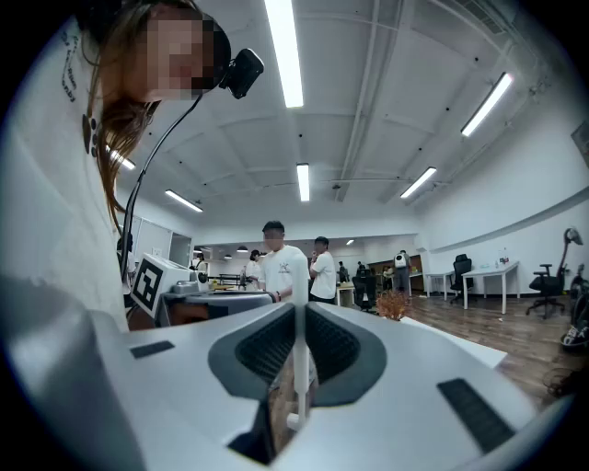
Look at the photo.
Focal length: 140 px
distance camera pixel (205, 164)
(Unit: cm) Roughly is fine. 295 cm from the camera.
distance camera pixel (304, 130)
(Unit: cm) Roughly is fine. 228 cm from the camera.
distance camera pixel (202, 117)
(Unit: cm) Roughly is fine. 179 cm from the camera.
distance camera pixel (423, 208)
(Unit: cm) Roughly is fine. 375 cm from the camera.
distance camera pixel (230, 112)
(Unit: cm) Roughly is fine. 183 cm from the camera.
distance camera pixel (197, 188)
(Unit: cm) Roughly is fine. 382 cm from the camera.
